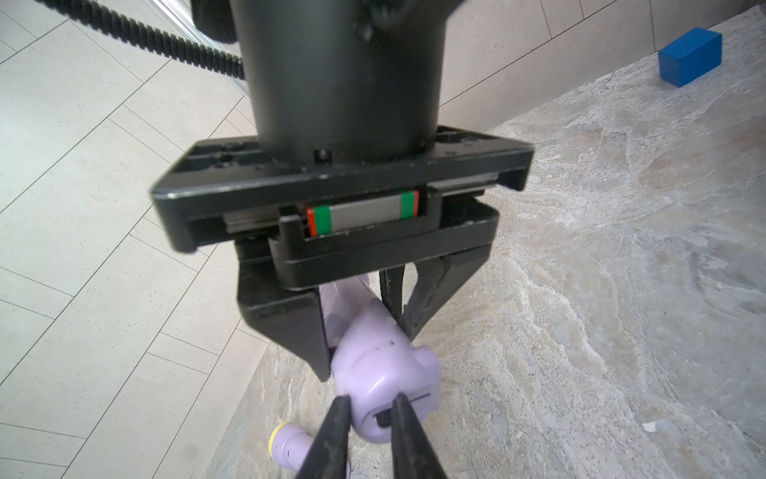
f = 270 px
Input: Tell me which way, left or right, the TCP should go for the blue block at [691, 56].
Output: Right.
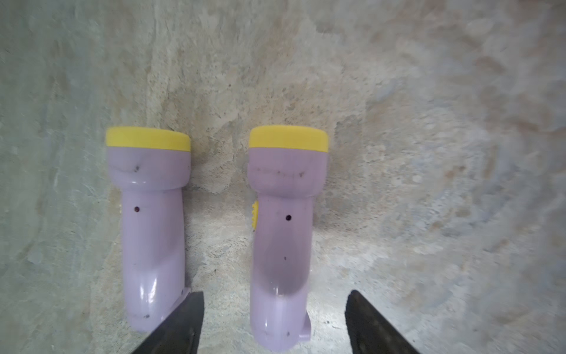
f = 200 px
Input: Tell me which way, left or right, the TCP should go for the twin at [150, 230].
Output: Left.
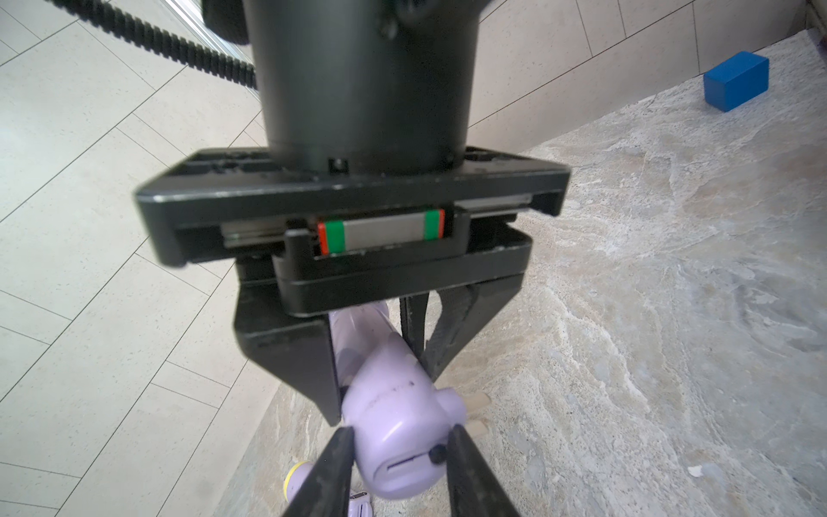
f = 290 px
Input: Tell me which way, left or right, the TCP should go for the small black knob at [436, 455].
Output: Right.
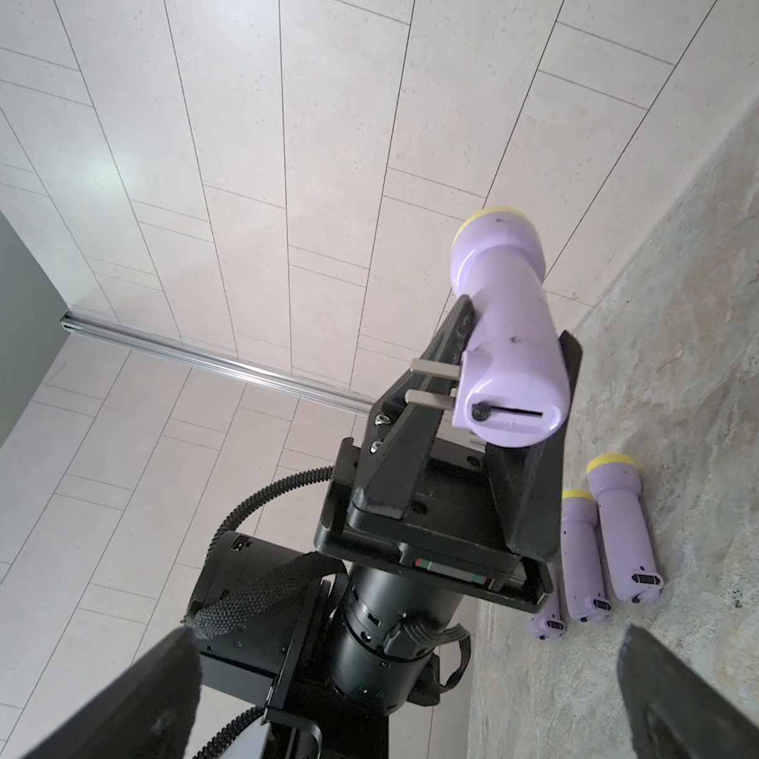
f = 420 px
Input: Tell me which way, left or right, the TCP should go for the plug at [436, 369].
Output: Right.
